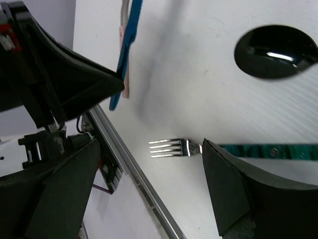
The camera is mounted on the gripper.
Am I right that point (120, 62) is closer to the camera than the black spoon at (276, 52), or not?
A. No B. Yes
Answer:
A
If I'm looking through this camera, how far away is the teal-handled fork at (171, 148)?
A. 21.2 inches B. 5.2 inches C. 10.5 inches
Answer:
C
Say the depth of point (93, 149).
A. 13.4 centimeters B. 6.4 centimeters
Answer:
A
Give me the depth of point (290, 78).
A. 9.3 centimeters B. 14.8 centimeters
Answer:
B
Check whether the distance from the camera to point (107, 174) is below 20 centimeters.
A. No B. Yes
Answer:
A
